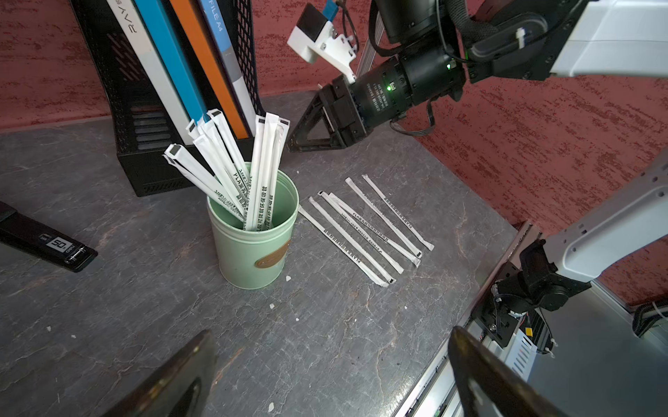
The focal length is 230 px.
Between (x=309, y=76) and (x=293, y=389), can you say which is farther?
(x=309, y=76)

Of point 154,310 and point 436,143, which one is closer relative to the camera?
point 154,310

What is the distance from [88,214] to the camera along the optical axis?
0.367m

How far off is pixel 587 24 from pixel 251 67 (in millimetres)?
500

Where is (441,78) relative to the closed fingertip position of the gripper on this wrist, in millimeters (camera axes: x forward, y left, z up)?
(140, -110, 171)

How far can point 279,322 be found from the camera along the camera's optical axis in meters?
0.354

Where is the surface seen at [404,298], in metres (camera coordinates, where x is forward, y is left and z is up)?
(0.435, -0.135, -0.161)

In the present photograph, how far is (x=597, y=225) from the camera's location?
0.316 m

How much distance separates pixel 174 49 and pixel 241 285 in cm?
30.7

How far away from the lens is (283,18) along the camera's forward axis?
0.597 metres

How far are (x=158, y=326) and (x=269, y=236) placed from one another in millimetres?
202

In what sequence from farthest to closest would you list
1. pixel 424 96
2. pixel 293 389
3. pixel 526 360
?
pixel 526 360 → pixel 293 389 → pixel 424 96

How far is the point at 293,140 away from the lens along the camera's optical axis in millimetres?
302

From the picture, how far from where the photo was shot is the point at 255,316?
1.146 ft

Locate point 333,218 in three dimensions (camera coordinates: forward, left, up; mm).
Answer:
(497, -5, -24)

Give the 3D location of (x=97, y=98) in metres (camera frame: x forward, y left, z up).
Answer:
(0.482, 0.481, 0.208)

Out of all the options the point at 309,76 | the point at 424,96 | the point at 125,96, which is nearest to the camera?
the point at 424,96

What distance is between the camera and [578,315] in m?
0.527

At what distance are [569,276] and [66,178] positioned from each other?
805 millimetres

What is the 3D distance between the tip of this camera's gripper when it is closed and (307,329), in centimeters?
29.5

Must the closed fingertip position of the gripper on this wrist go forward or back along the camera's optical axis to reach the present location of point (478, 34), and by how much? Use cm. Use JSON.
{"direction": "forward", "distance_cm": 10.6}

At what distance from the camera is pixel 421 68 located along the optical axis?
234mm

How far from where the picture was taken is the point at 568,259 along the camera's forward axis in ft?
1.106

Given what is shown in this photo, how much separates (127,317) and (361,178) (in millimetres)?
490

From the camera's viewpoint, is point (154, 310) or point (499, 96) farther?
point (499, 96)

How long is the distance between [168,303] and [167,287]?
0.88 inches

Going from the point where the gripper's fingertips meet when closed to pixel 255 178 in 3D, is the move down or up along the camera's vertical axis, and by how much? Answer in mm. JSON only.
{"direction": "up", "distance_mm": 84}
